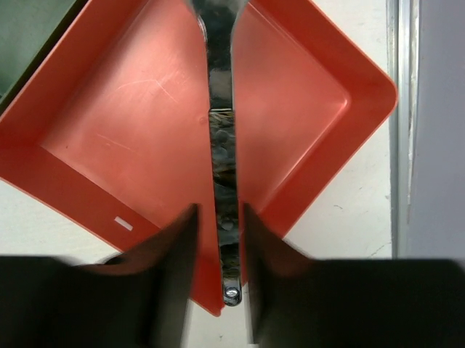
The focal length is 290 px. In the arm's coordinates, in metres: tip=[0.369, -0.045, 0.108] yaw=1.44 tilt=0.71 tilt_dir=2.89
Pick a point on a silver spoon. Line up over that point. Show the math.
Silver spoon: at (219, 16)
Where the gripper would land: (220, 209)
Gap right in the image ≈ -0.004 m
Gap up in the image ≈ 0.081 m
Image right, in the arm's axes = (cos(yaw), sin(yaw)) = (cos(1.44), sin(1.44)) = (0.130, 0.991)
Image up, in the arm's axes = (-sin(yaw), cos(yaw)) = (-0.991, 0.130)
Move = gap right × image right + gap up × image up = -0.004 × (0.130, 0.991) + 0.081 × (-0.991, 0.130) = (-0.081, 0.007) m
Target = tip + move = (0.369, -0.045) + (-0.081, 0.007) = (0.288, -0.038) m
Distance to move = √((-0.081)² + 0.007²) = 0.081 m
Already lined up (within 0.02 m)? 0.081 ≥ 0.02, so no
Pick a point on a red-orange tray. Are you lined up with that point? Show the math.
Red-orange tray: at (104, 132)
Where the gripper would land: (220, 209)
Gap right in the image ≈ -0.088 m
Gap up in the image ≈ 0.037 m
Image right, in the arm's axes = (cos(yaw), sin(yaw)) = (cos(1.44), sin(1.44)) = (0.130, 0.991)
Image up, in the arm's axes = (-sin(yaw), cos(yaw)) = (-0.991, 0.130)
Move = gap right × image right + gap up × image up = -0.088 × (0.130, 0.991) + 0.037 × (-0.991, 0.130) = (-0.048, -0.082) m
Target = tip + move = (0.369, -0.045) + (-0.048, -0.082) = (0.321, -0.127) m
Distance to move = √((-0.048)² + (-0.082)²) = 0.095 m
Lined up (within 0.02 m)? 0.095 ≥ 0.02, so no
